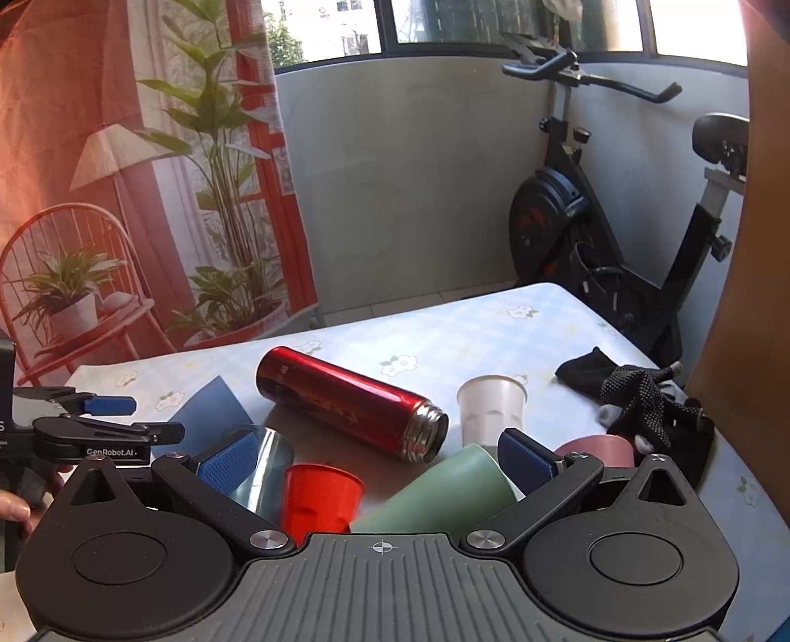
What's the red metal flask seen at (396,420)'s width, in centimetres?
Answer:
About 5.4 cm.
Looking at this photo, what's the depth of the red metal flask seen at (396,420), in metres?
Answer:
About 0.297 m.
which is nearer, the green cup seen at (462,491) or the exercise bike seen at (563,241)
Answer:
The green cup.
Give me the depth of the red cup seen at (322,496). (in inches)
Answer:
About 9.6 in.
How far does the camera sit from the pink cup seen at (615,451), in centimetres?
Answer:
About 21.5 cm.
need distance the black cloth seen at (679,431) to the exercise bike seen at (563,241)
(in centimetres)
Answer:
About 87.7 cm.
